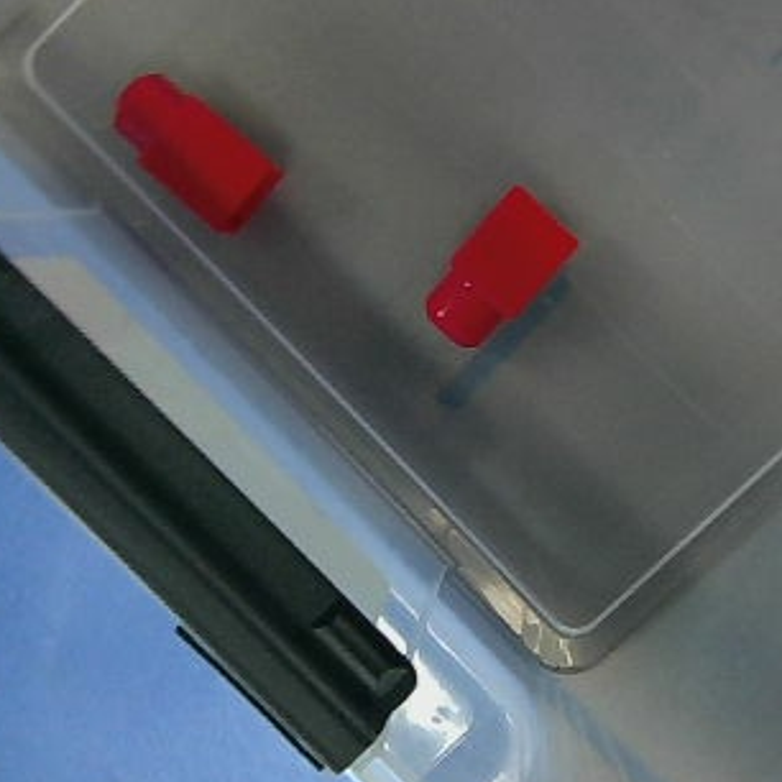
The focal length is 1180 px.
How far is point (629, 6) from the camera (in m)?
0.45
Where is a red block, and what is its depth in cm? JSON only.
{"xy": [192, 149], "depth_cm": 41.5}
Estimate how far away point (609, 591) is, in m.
0.48
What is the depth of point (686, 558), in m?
0.47
